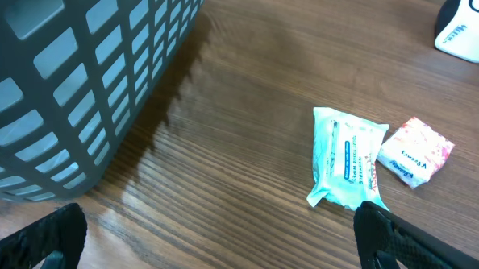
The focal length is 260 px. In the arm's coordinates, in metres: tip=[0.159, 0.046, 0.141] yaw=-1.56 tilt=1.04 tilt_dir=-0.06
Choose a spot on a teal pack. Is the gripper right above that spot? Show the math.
Teal pack: pixel (348, 136)
Going straight down, the gripper lands at: (197, 261)
Offset right in the picture ≈ 0.152 m
Offset up in the picture ≈ 0.118 m
Picture right, in the arm's axes = (cos(yaw), sin(yaw)) = (cos(-1.56), sin(-1.56)) = (0.011, -1.000)
Picture up, in the arm's axes = (-sin(yaw), cos(yaw)) = (1.000, 0.011)
Move = offset right · picture right + offset up · picture up = 0.152 · (0.011, -1.000) + 0.118 · (1.000, 0.011) = (0.120, -0.151) m
Target = tip + move = (0.159, 0.046) + (0.120, -0.151) = (0.279, -0.105) m
Distance to move = √(0.120² + (-0.151)²) = 0.193 m
Lined up (within 0.02 m)? 0.193 ≥ 0.02, so no
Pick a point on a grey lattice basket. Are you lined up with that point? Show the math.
Grey lattice basket: pixel (110, 44)
Going straight down, the gripper lands at: (197, 261)
Offset right in the picture ≈ -0.066 m
Offset up in the picture ≈ 0.103 m
Picture right, in the arm's axes = (cos(yaw), sin(yaw)) = (cos(-1.56), sin(-1.56)) = (0.011, -1.000)
Picture up, in the arm's axes = (-sin(yaw), cos(yaw)) = (1.000, 0.011)
Move = offset right · picture right + offset up · picture up = -0.066 · (0.011, -1.000) + 0.103 · (1.000, 0.011) = (0.102, 0.067) m
Target = tip + move = (0.159, 0.046) + (0.102, 0.067) = (0.261, 0.113) m
Distance to move = √(0.102² + 0.067²) = 0.122 m
Lined up (within 0.02 m)? 0.122 ≥ 0.02, so no
